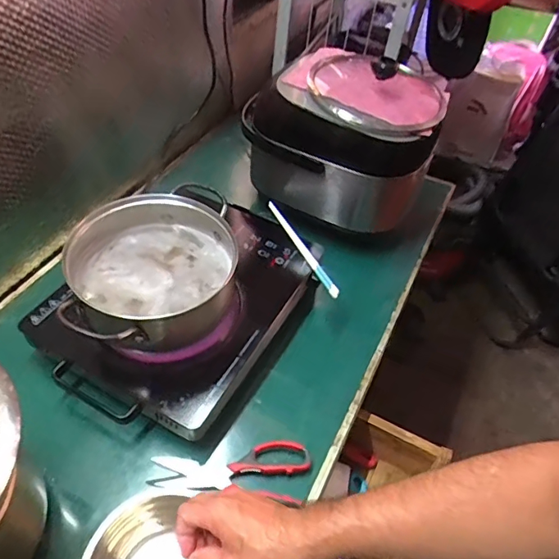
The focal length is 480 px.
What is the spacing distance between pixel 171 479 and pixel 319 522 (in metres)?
0.264

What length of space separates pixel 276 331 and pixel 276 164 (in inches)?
12.90

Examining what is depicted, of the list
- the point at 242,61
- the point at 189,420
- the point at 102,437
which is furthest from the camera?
the point at 242,61

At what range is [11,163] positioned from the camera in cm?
73.7

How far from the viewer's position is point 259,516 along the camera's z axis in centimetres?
44.8

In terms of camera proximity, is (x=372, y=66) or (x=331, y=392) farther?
(x=372, y=66)

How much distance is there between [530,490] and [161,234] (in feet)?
1.898

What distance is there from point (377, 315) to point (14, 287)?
2.117ft

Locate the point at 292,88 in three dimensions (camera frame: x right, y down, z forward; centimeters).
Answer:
(2.2, -33.0, 82.9)

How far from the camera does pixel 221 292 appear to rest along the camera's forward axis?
26.17 inches

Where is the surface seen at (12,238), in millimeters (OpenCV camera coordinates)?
(-442, -69, 794)

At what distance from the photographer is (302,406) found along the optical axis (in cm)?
73.1

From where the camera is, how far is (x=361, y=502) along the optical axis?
0.436 metres

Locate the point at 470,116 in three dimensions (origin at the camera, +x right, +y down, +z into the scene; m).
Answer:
(0.784, -0.669, 1.972)

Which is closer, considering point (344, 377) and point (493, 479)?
point (493, 479)

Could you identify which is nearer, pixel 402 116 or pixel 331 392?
pixel 331 392

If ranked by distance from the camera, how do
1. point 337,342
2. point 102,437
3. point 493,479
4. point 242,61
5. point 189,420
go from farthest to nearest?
point 242,61 → point 337,342 → point 102,437 → point 189,420 → point 493,479

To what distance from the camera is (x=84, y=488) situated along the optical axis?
1.999 ft

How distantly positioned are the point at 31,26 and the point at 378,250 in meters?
0.671

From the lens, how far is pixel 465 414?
166.5 cm

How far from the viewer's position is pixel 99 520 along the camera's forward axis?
58.3 cm

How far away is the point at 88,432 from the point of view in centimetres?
67.4

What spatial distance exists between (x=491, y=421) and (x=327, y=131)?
1309mm
